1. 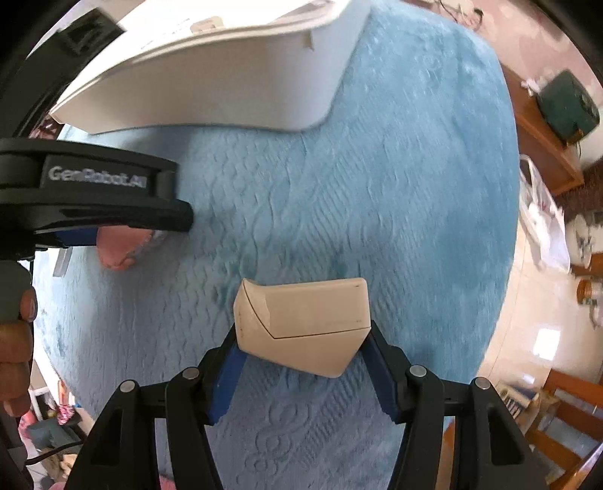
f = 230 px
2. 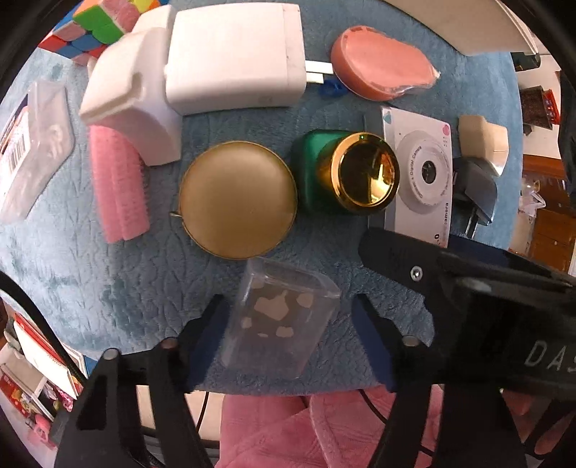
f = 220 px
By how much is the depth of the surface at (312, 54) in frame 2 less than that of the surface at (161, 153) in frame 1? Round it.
5 cm
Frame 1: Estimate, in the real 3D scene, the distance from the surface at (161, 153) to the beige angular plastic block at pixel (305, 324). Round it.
~17 cm
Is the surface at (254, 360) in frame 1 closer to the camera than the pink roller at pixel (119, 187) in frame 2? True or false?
false
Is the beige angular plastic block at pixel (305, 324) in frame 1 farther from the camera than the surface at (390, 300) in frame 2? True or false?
false
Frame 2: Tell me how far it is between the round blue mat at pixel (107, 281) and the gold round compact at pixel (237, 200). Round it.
~10 cm
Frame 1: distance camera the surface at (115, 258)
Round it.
~12 cm
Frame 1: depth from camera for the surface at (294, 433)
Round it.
~12 cm
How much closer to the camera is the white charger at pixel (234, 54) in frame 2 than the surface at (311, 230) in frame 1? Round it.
7 cm
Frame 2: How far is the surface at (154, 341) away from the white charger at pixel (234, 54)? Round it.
~17 cm
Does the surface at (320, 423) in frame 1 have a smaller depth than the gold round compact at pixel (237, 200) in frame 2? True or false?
false
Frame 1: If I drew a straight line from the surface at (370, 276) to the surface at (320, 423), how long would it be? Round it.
~10 cm
